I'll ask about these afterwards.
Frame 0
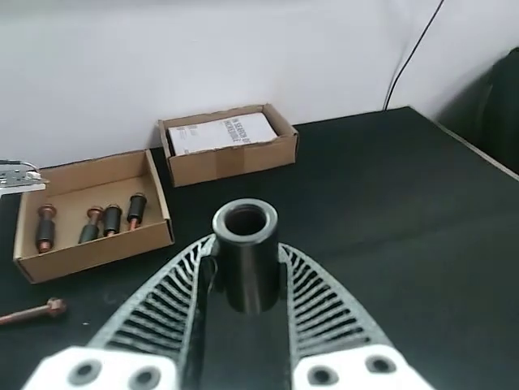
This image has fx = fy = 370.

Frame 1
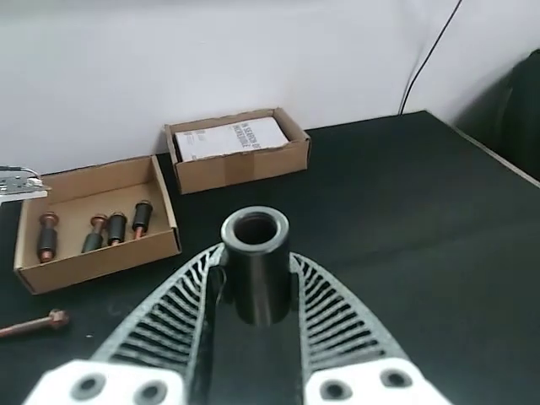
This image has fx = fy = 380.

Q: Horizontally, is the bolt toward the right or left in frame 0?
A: left
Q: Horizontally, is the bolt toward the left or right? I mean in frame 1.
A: left
